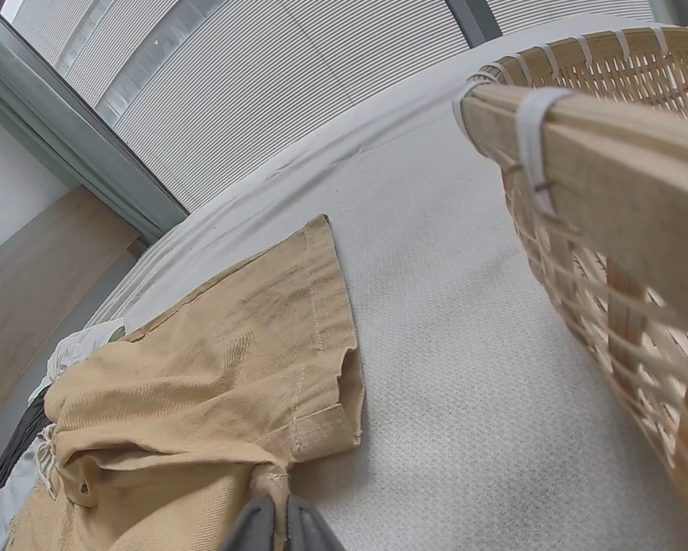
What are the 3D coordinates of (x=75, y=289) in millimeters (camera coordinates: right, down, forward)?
(-1028, 1, 882)

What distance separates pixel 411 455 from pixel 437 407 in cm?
1.9

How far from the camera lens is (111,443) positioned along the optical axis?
11.6cm

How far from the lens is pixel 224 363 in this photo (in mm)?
175

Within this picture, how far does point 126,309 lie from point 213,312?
1.580ft

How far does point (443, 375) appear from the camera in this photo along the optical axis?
107 mm

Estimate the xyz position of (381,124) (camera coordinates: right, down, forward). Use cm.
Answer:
(6.5, -23.9, 47.1)

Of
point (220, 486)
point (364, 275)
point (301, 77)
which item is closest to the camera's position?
point (220, 486)

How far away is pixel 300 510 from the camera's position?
0.065m

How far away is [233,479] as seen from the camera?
0.087m

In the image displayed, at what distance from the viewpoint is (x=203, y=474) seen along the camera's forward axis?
0.094m

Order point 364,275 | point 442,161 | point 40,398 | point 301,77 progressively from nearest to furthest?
point 364,275 < point 442,161 < point 40,398 < point 301,77

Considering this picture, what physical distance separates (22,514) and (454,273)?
52.0 centimetres

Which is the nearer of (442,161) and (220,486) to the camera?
(220,486)

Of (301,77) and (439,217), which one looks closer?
(439,217)

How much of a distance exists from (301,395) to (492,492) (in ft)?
0.225

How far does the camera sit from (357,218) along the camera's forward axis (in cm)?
25.2

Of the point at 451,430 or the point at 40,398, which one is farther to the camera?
the point at 40,398

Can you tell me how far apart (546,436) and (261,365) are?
141 mm

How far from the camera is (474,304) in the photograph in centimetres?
12.6

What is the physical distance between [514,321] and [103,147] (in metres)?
1.486

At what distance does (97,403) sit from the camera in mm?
157

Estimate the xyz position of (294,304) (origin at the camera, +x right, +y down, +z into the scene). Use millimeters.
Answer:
(-32, 18, 191)
